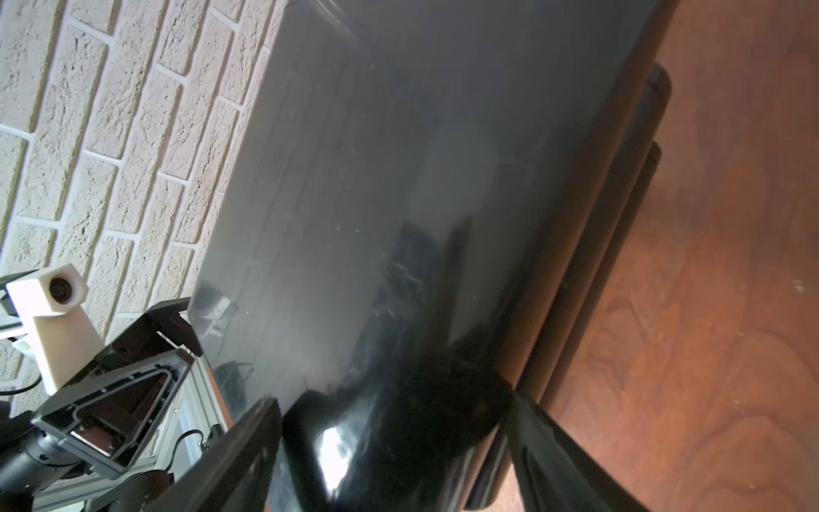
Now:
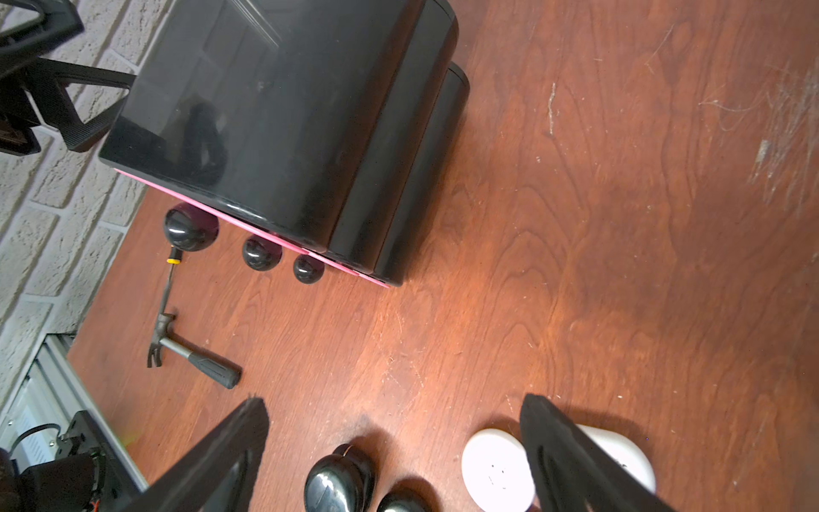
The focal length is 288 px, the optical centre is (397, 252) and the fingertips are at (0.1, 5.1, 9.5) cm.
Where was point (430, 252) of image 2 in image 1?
[568, 391]
